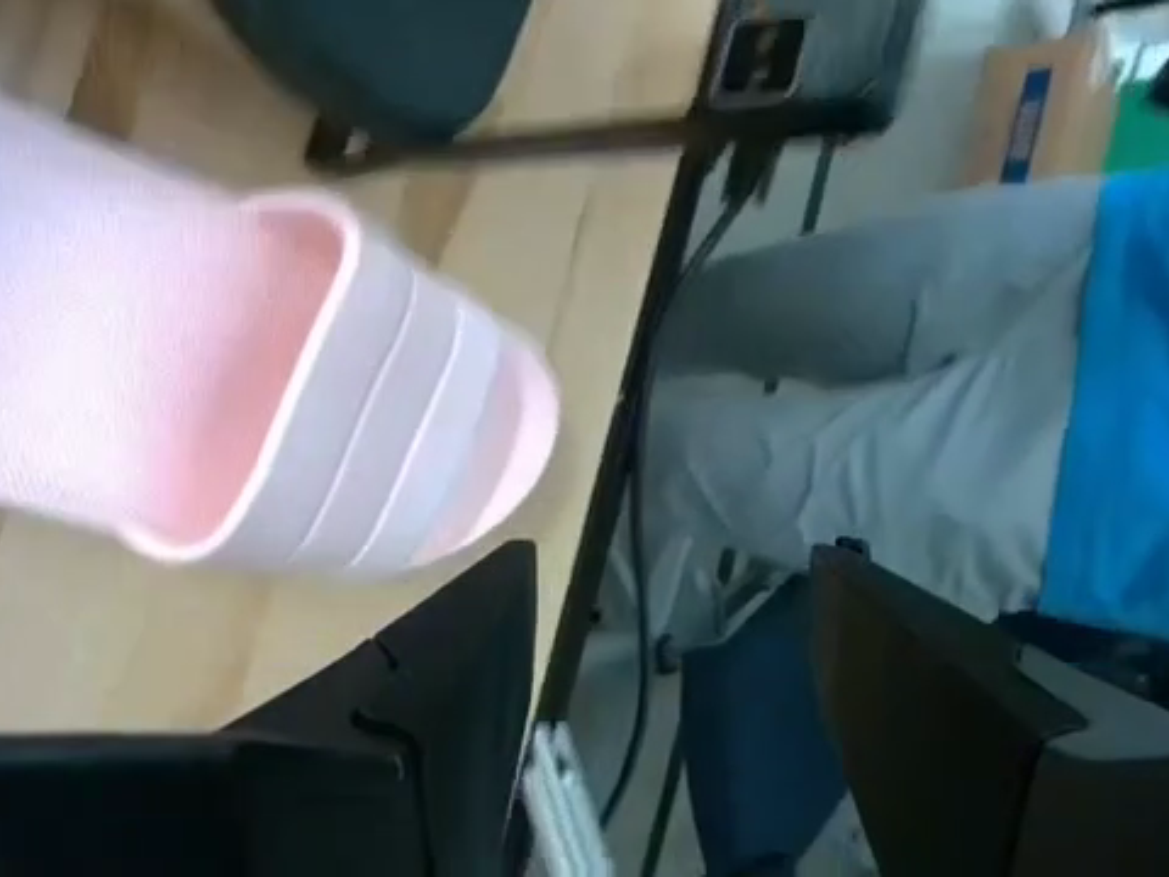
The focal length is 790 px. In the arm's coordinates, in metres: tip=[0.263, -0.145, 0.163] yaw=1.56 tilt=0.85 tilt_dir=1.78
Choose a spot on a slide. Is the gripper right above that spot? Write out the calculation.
Slide: pixel (196, 366)
Going straight down, the gripper lands at: (284, 465)
Offset right in the picture ≈ -0.004 m
Offset up in the picture ≈ 0.022 m
Picture right, in the arm's axes = (cos(yaw), sin(yaw)) = (cos(1.56), sin(1.56)) = (0.011, 1.000)
Picture up, in the arm's axes = (-sin(yaw), cos(yaw)) = (-1.000, 0.011)
Move = offset right × picture right + offset up × picture up = -0.004 × (0.011, 1.000) + 0.022 × (-1.000, 0.011) = (-0.022, -0.004) m
New position = tip + move = (0.263, -0.145) + (-0.022, -0.004) = (0.241, -0.149) m
Distance to move = √((-0.022)² + (-0.004)²) = 0.022 m
Lined up (within 0.02 m)? 0.022 ≥ 0.02, so no
